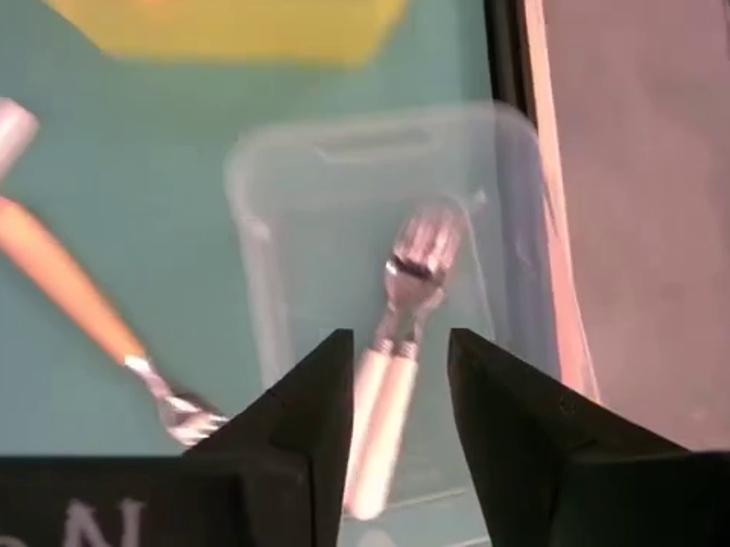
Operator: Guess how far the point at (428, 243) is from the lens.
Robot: 287 millimeters.
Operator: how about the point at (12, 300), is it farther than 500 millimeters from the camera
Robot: No.
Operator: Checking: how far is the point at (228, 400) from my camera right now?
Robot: 267 millimeters.
